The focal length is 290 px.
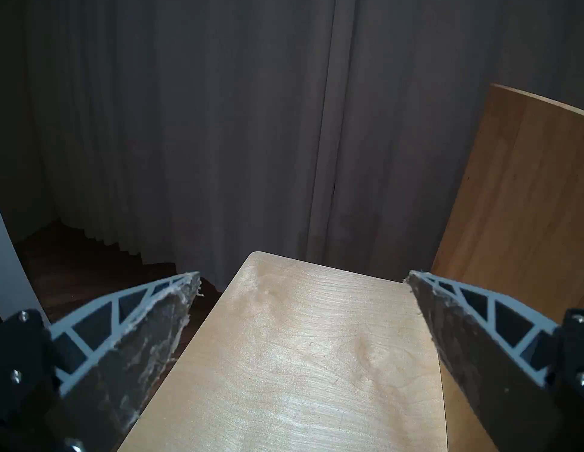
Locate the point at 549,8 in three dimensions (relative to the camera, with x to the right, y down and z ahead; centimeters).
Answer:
(78.9, -65.6, 63.0)

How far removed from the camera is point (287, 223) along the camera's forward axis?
124.4cm

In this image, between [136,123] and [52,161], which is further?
[52,161]

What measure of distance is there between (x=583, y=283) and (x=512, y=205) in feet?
0.47

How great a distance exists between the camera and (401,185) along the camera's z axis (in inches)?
41.01

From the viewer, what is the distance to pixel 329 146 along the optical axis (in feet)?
3.37

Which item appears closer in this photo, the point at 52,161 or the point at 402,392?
the point at 402,392

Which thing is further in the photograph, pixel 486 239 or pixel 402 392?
pixel 402 392

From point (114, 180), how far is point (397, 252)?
1.39 metres

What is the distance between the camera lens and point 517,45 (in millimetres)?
724

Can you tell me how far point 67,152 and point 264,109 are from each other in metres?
1.18

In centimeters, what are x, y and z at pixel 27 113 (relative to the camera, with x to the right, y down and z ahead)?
(-147.8, -59.2, 137.0)

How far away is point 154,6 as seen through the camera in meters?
0.95

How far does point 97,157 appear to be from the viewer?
1397 millimetres

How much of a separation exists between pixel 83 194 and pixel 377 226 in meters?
1.56

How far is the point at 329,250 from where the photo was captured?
1.25 m

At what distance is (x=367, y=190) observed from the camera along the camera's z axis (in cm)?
108.4

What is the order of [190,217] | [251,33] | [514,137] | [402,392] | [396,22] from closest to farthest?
[514,137]
[402,392]
[396,22]
[251,33]
[190,217]

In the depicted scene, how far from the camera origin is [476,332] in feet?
0.23

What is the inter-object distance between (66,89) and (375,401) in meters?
1.74

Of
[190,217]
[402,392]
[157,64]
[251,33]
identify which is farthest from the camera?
[190,217]

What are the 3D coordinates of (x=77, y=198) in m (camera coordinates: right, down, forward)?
(-1.233, -0.141, 1.591)

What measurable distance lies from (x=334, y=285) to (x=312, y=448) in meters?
0.28
